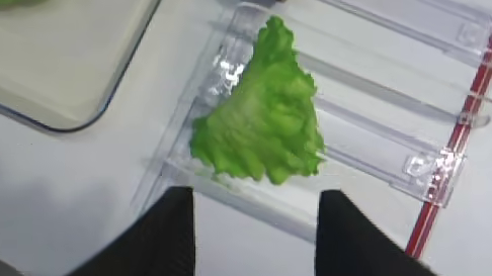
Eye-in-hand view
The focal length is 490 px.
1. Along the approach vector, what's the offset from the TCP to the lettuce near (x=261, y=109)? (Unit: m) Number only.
0.149
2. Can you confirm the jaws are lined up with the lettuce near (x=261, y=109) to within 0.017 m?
no
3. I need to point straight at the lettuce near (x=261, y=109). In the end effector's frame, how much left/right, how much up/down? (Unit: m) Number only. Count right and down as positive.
0.001, 0.031
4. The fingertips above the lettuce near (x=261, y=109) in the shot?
no
